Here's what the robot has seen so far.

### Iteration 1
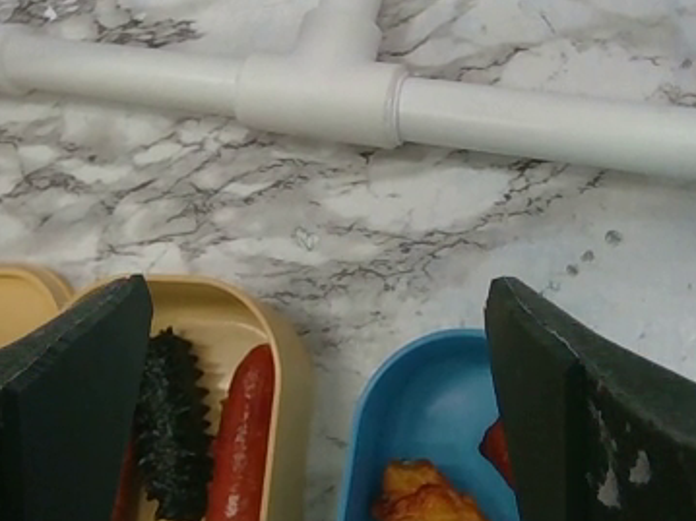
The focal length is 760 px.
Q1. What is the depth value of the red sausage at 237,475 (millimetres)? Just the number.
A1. 271

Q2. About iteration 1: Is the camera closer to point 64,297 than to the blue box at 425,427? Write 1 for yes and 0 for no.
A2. 0


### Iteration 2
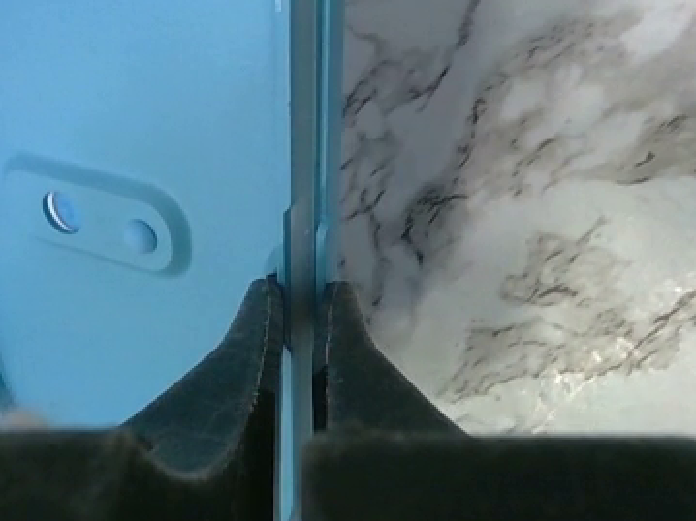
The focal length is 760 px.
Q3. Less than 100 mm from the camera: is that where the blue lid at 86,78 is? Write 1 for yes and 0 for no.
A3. 0

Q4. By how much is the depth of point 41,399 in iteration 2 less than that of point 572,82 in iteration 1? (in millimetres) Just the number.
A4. 95

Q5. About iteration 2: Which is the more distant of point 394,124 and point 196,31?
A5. point 394,124


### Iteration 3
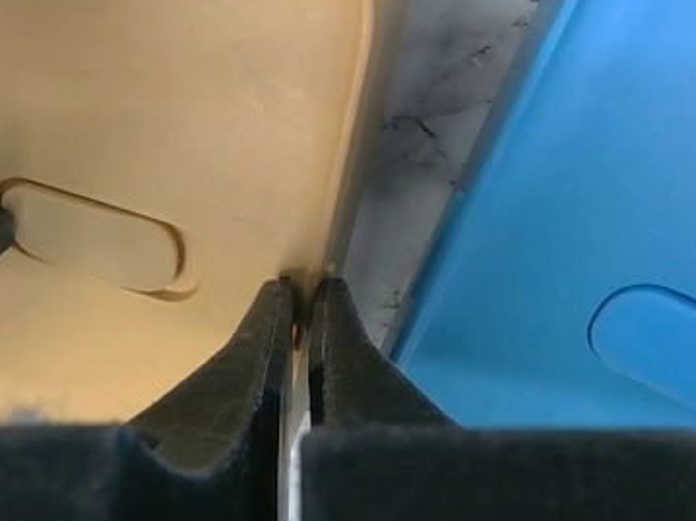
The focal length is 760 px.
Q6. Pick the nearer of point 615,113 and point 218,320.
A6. point 615,113

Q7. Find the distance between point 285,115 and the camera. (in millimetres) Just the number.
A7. 124

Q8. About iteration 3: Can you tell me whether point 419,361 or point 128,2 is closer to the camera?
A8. point 128,2

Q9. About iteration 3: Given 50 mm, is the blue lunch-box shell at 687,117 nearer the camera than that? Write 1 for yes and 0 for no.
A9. 0

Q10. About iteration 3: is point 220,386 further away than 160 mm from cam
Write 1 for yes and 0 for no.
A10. 0

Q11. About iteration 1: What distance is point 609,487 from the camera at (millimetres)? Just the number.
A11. 82

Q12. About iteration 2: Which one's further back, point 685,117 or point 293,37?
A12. point 685,117

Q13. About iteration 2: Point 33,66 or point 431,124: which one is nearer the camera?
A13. point 33,66

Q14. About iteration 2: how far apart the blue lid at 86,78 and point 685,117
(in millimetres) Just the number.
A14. 132

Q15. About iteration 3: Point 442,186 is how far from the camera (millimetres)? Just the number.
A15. 181

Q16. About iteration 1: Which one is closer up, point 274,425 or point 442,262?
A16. point 274,425

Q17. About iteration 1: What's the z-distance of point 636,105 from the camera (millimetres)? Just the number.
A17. 266

